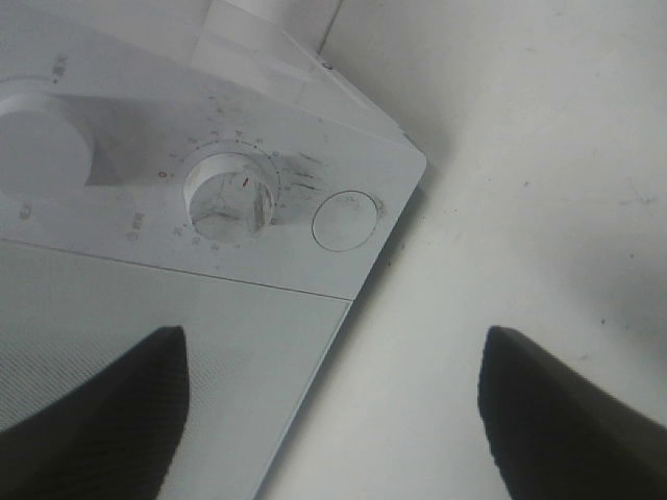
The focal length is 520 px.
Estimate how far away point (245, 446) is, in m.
0.33
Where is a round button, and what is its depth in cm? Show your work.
Position in the image: (346, 219)
Edges: (321, 245), (369, 197)
Size in pixels = sqrt((369 - 321)^2 + (245 - 197)^2) = 68 px
Actual size ≈ 3.5 cm
Depth = focal length * actual size / size in pixels = 520 * 3.5 / 68 = 26.8 cm
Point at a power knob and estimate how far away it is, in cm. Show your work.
Position in the image: (230, 193)
Edges: (184, 197), (275, 197)
Size in pixels = 275 - 184 = 91 px
Actual size ≈ 3.8 cm
Depth = focal length * actual size / size in pixels = 520 * 3.8 / 91 = 21.7 cm
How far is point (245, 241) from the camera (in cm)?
25.2
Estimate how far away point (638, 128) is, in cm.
19.1
